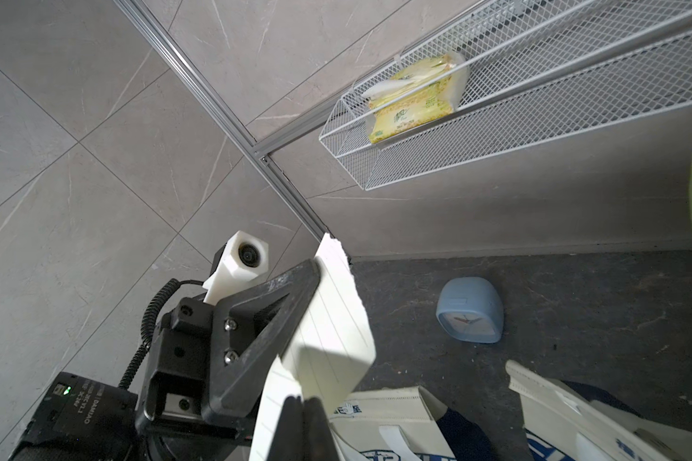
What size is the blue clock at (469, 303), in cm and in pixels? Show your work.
Real size ≈ 10.5 cm
Edges: (469, 277), (469, 341)
Apparent size = 341 − 277 = 64 px
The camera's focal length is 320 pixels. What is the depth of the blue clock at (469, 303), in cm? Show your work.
Distance = focal length × real size ÷ apparent size = 320 × 10.5 ÷ 64 = 52.5 cm
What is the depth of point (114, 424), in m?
0.20
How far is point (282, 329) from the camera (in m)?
0.15
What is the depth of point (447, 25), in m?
0.43
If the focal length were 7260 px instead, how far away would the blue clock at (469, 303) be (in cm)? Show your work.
Distance = focal length × real size ÷ apparent size = 7260 × 10.5 ÷ 64 = 1191.1 cm
